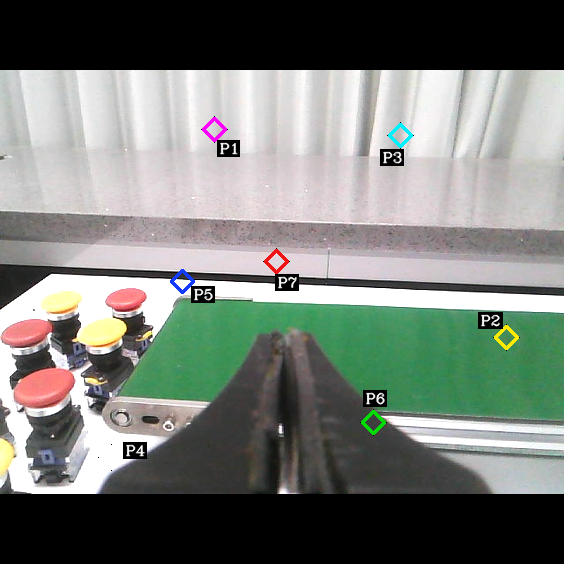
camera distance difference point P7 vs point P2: 254 mm.
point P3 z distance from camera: 1053 mm.
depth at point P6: 69 mm.
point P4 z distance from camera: 342 mm.
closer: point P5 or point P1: Point P5.
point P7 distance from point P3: 600 mm.
